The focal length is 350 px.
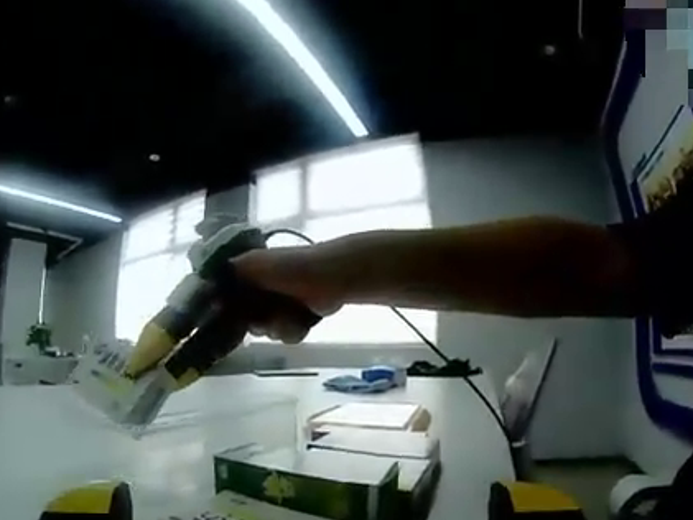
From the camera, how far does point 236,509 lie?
0.160 m

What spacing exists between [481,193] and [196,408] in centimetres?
258.7

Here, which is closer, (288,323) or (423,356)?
(288,323)

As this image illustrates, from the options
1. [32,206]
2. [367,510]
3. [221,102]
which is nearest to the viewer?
[367,510]

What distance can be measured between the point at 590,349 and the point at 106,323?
583.5cm

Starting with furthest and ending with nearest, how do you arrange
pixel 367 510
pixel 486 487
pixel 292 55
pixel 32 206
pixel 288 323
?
pixel 32 206
pixel 292 55
pixel 288 323
pixel 486 487
pixel 367 510

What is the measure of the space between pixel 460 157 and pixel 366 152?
883 mm

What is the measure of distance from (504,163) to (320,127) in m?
1.829

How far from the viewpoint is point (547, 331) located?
2.205 metres

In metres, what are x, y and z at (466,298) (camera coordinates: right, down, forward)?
(0.109, 0.032, 0.303)

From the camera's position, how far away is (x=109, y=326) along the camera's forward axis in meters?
4.206

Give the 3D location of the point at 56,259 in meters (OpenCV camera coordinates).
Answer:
(-5.548, -0.327, 5.057)

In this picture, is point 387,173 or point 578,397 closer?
point 578,397

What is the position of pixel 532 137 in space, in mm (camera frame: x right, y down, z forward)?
(1581, -1113, 2553)

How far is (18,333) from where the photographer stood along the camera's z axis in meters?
3.629

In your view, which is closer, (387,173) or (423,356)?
(423,356)

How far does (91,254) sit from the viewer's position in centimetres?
484.6

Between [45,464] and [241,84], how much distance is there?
10.055 feet

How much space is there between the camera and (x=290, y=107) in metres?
3.068

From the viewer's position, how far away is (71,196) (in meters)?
3.840

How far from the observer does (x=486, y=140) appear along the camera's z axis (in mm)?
2723

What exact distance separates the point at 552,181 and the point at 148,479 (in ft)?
9.745

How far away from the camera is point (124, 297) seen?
14.080 ft
